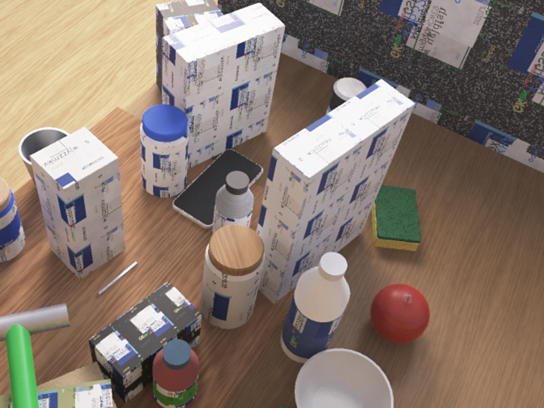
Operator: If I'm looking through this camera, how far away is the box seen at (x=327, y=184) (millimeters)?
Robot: 733
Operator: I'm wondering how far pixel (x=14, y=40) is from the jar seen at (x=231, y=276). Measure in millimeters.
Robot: 1996
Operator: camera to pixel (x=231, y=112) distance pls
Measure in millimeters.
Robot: 980
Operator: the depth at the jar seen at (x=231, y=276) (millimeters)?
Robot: 756
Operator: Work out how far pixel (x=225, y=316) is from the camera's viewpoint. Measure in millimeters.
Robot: 824
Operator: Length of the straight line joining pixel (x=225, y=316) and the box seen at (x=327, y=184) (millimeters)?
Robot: 223
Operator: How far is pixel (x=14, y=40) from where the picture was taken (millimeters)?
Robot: 2410
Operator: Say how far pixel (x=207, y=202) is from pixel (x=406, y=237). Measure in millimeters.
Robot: 296
